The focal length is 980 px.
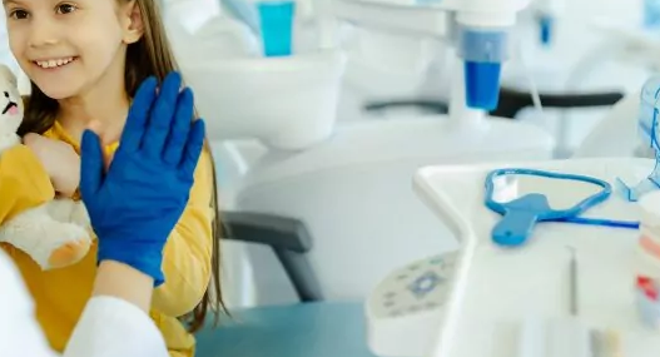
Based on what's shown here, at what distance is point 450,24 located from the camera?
1415 mm

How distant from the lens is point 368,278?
160 cm

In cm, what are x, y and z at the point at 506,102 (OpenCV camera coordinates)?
(36, -16, 199)

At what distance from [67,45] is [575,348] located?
0.66 m

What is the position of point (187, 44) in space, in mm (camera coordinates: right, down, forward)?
(-217, -204, 1490)

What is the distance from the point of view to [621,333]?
68 centimetres

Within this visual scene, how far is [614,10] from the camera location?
84.2 inches

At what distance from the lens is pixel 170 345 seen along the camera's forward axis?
1.19 metres

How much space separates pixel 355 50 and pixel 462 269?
1.07m

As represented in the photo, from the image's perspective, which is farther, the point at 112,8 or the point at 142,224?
the point at 112,8

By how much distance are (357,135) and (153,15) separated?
20.5 inches

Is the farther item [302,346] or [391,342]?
[302,346]

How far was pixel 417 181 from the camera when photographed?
0.98 meters

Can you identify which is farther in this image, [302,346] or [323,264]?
[323,264]

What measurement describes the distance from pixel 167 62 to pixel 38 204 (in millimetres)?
250

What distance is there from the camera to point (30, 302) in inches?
26.2

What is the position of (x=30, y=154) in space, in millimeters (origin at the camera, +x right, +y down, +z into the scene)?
(-303, -24, 1001)

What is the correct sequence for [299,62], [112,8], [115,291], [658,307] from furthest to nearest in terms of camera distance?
[299,62], [112,8], [115,291], [658,307]

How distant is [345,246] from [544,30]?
0.79 m

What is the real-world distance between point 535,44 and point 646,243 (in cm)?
146

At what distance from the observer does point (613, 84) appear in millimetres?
2198

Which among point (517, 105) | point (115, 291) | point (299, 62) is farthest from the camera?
point (517, 105)

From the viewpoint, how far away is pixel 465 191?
0.95 metres
